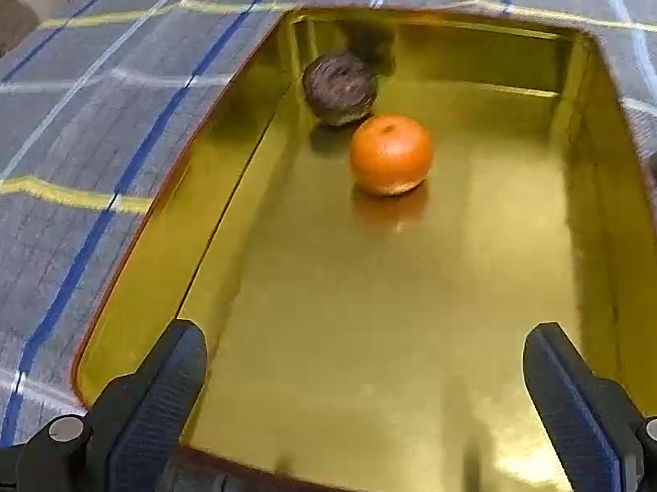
> I'm curious, is the dark brown wrinkled round fruit at <340, 84> narrower than 2 centimeters?
A: No B: Yes
A
> With the gripper fingers opening to 9 centimeters, is the orange fruit at <390, 151> narrow enough to fit between them?
A: Yes B: No
A
> Imagine sliding the orange fruit at <390, 151> to where the dark brown wrinkled round fruit at <340, 84> is: how far left/right, up/down and forward/back does it go, by the camera's axes?
A: left: 2.4 centimeters, up: 3.8 centimeters, forward: 3.9 centimeters B: left: 2.4 centimeters, down: 3.8 centimeters, forward: 3.9 centimeters C: right: 2.4 centimeters, down: 3.8 centimeters, forward: 3.9 centimeters D: right: 2.4 centimeters, up: 3.8 centimeters, forward: 3.9 centimeters
A
